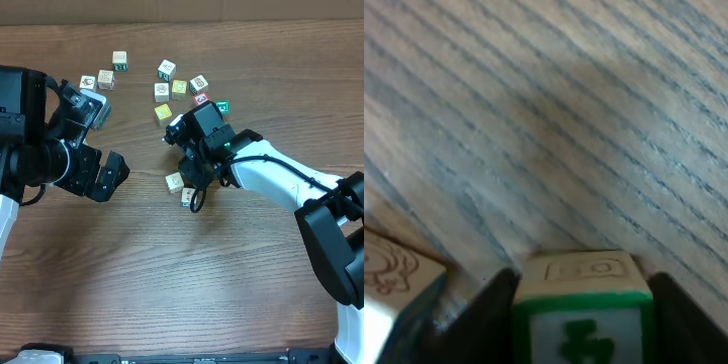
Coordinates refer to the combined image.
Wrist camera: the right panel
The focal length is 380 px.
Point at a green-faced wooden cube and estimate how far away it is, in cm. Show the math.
Position in the image: (579, 287)
Opposite edges: (512, 307), (653, 307)
Apparent size = 653 - 512 = 141 px
True size ≈ 2.8 cm
Depth = focal length × true size / apparent size = 380 × 2.8 / 141 = 7.5 cm
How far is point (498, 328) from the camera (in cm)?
7.2
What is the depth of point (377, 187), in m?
0.10
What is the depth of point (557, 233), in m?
0.11
